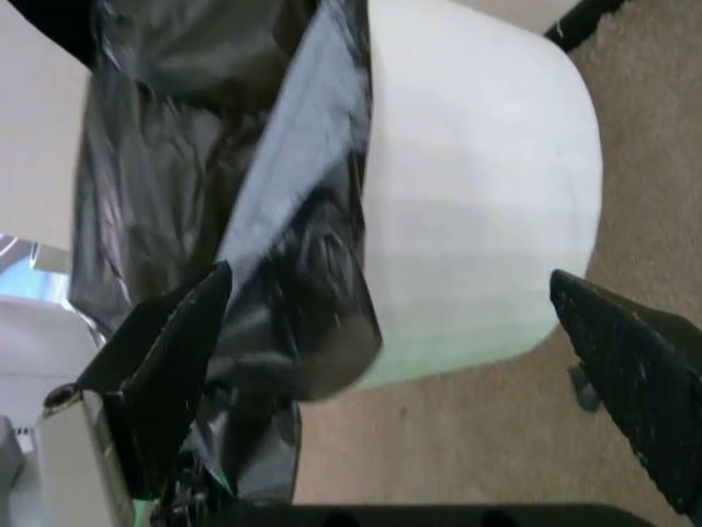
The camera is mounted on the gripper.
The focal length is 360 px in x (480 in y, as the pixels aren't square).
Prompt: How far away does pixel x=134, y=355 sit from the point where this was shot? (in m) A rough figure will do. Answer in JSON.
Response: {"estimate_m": 0.07}

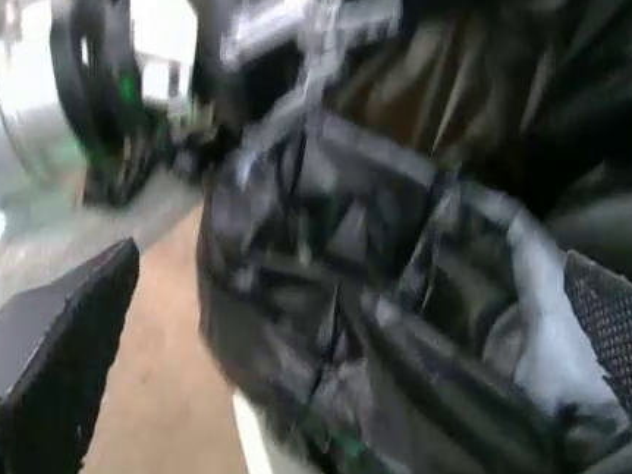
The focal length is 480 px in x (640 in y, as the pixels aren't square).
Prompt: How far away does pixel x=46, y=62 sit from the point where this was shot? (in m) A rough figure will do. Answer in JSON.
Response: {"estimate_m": 0.21}

